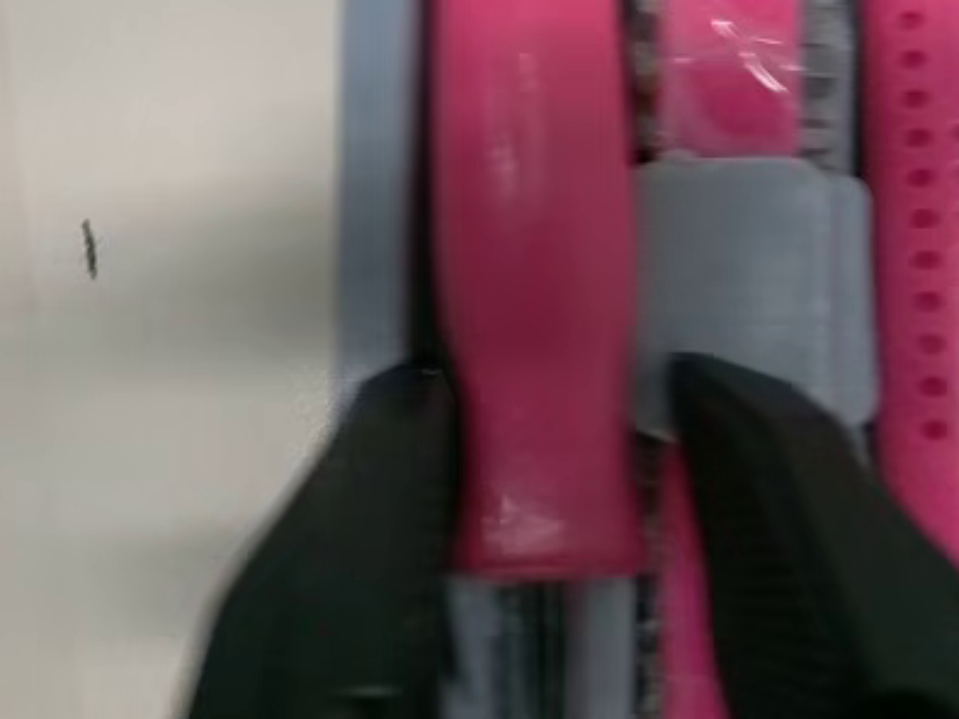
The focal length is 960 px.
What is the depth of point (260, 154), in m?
0.133
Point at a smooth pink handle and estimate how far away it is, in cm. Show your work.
Pixel: (532, 129)
Endpoints: (435, 191), (632, 187)
Apparent span = sqrt((632 - 435)^2 + (191 - 187)^2) = 197 px
Physical span ≈ 2.0 cm
Distance from the camera = focal length * physical span / apparent span = 960 * 2.0 / 197 = 9.7 cm
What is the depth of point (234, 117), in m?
0.133
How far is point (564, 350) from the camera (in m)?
0.093
